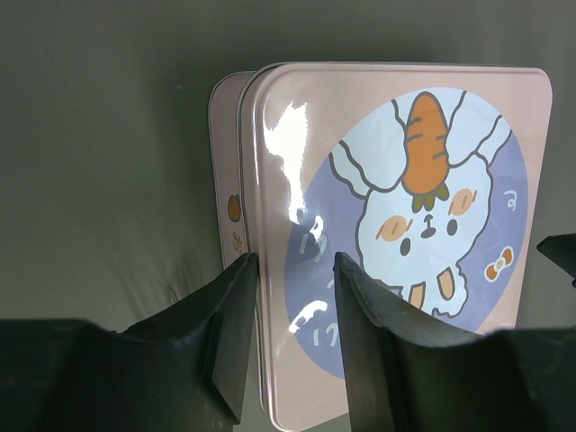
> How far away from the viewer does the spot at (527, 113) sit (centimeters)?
About 19.2 cm from the camera.
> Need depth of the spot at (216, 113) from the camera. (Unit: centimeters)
Around 16.2 cm.
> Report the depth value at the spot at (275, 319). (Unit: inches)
About 6.2 in.
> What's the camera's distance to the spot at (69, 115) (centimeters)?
It's 14.7 cm away.
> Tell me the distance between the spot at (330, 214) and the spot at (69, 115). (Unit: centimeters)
Around 11.9 cm.
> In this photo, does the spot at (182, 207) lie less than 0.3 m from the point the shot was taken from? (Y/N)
Y
